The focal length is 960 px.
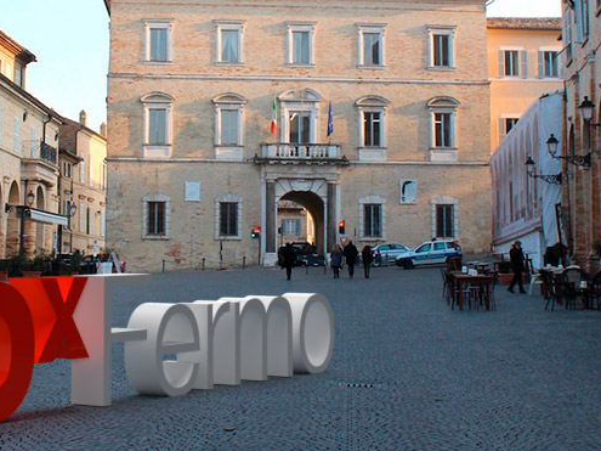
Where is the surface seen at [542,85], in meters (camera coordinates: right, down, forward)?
(13.49, -7.88, 55.19)

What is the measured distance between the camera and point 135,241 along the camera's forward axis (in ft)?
152

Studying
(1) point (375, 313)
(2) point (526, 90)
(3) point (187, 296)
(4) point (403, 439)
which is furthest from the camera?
(2) point (526, 90)

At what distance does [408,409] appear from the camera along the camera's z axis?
8328 mm

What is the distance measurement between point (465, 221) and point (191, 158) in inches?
550

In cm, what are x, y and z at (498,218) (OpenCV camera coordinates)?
(828, -33, 4144)

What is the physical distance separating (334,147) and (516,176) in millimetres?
13317

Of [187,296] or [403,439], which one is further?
[187,296]

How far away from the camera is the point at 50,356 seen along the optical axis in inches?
312

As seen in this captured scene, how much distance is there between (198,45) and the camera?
47007mm

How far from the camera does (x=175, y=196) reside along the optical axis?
46746 millimetres

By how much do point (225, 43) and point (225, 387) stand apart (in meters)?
39.6

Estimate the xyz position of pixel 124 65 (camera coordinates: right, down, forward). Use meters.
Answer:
(-8.69, -7.93, 46.44)

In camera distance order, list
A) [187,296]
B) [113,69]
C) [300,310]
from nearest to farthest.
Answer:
[300,310], [187,296], [113,69]

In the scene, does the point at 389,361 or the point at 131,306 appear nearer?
the point at 389,361

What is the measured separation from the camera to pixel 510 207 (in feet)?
123

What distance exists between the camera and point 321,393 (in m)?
9.13

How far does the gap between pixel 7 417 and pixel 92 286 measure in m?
1.43

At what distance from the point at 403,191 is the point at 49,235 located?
61.3 feet

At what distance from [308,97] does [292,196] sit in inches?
248

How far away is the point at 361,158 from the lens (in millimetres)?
48245

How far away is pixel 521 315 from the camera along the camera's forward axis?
18.6m

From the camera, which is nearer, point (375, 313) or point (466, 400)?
point (466, 400)
